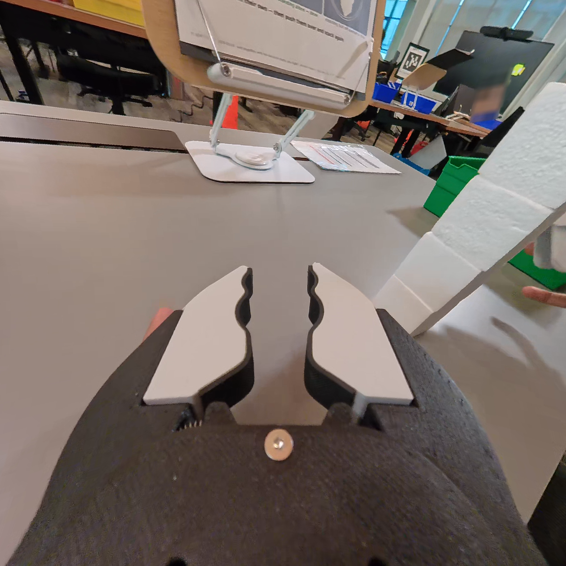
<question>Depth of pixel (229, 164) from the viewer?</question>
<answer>The depth is 432 millimeters.</answer>
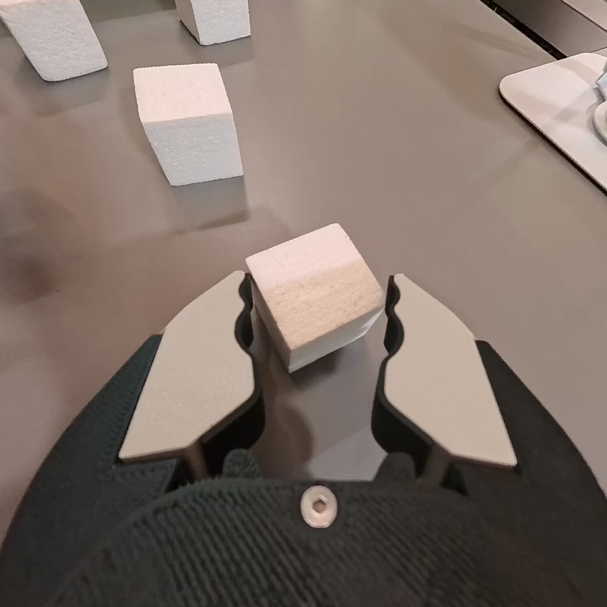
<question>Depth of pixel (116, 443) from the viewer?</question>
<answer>The depth is 66 millimeters.</answer>
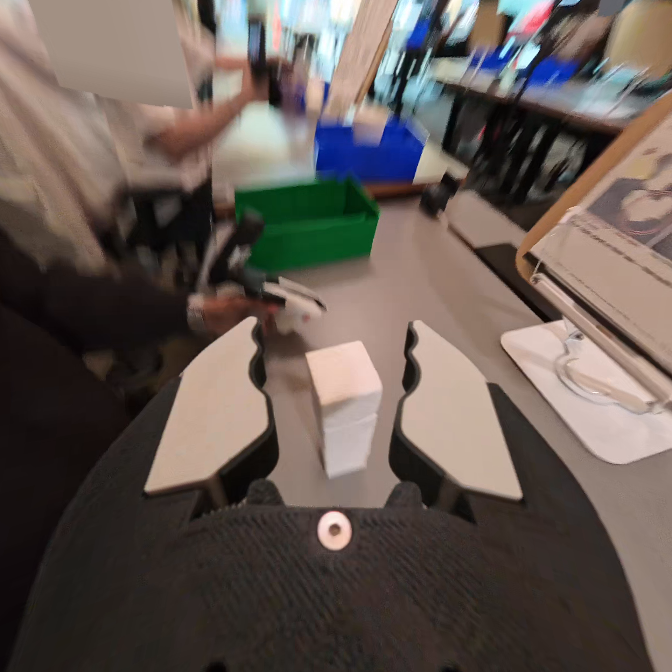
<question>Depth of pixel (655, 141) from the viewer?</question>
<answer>The depth is 299 millimeters.</answer>
